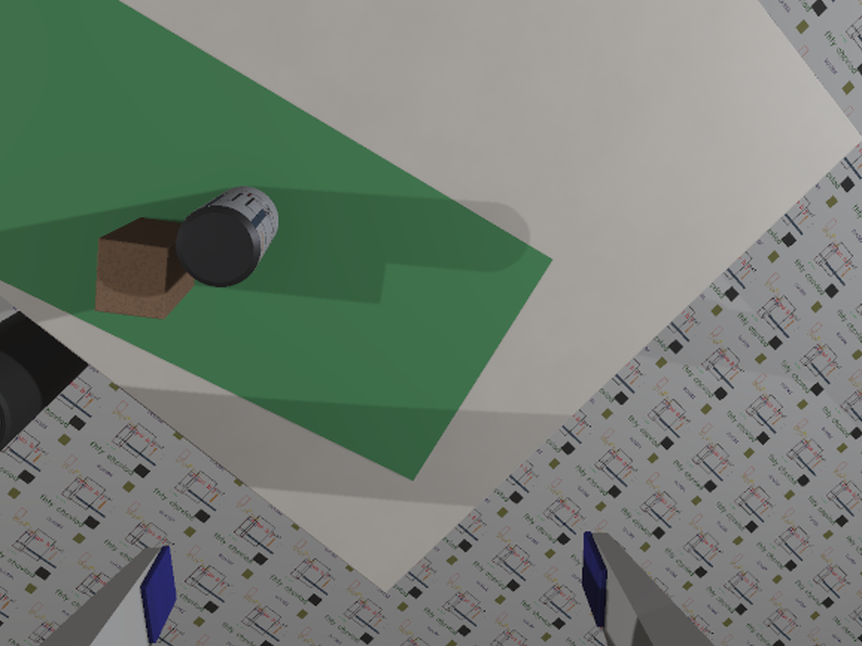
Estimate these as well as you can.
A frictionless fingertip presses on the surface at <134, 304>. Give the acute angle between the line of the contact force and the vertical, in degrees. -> 0
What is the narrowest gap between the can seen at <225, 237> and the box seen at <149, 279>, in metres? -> 0.011
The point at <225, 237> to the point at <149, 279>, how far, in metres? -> 0.072
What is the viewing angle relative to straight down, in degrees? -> 17
